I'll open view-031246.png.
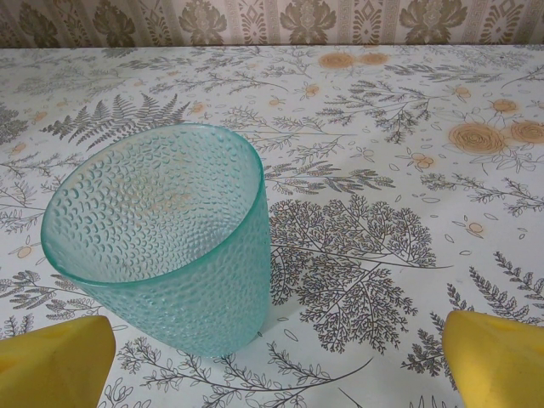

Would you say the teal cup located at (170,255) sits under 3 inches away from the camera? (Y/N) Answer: N
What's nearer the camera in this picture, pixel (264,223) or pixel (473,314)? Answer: Pixel (473,314)
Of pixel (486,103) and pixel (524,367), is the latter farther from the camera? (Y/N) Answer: N
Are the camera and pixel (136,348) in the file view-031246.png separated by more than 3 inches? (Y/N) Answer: Y
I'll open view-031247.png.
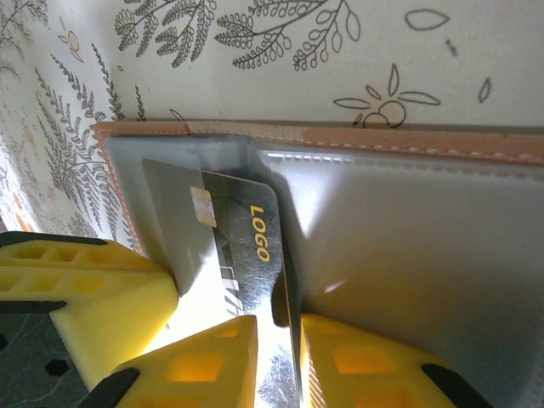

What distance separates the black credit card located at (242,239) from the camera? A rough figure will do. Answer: 4 inches
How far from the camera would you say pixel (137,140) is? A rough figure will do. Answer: 4 inches
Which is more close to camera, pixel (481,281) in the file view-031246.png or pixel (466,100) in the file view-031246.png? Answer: Pixel (481,281) in the file view-031246.png
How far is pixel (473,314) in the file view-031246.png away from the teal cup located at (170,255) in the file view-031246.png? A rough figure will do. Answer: 6 inches
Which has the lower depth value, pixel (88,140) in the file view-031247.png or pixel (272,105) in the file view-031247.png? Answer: Pixel (272,105) in the file view-031247.png
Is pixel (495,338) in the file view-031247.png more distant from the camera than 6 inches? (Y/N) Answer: N
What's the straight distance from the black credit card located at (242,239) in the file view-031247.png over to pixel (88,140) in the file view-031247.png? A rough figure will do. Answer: 4 inches
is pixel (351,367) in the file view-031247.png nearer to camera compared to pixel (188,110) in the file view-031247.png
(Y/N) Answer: Y
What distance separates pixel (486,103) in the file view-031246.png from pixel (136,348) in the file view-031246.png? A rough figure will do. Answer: 13 inches
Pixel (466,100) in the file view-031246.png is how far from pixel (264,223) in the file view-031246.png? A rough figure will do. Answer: 11 inches
